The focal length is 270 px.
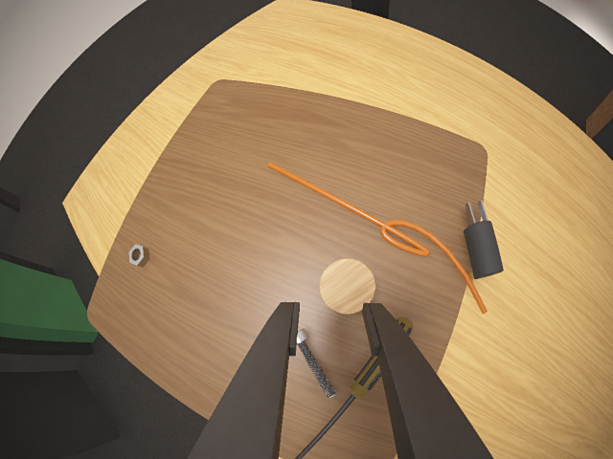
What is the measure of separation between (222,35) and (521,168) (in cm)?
45.8

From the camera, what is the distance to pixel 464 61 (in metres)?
0.268

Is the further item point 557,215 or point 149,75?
point 149,75

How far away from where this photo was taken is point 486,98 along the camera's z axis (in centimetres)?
24.5

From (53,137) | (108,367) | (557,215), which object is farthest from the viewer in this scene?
(53,137)

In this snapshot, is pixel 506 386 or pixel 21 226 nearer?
pixel 506 386

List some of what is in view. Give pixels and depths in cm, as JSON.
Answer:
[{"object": "plug", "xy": [482, 245], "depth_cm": 17.2}, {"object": "screwdriver", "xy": [358, 387], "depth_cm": 16.3}, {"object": "bolt", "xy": [314, 364], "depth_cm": 17.6}, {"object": "nut", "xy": [135, 254], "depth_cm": 22.9}, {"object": "cylinder", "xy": [347, 286], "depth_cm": 17.8}]

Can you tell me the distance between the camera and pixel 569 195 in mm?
195

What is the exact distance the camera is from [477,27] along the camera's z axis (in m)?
1.356

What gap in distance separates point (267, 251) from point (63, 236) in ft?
5.802

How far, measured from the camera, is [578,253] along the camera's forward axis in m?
0.175

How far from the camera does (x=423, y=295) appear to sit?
0.191 metres

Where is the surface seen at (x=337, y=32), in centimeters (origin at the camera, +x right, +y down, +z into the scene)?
(4.4, -28.0, 30.8)

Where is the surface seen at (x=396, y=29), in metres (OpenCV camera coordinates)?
(0.130, -0.292, 0.301)

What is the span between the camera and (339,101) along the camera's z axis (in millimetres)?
260

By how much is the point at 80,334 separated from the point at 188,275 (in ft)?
3.981

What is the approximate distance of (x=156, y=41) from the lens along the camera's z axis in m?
1.757

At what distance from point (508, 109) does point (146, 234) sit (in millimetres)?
431
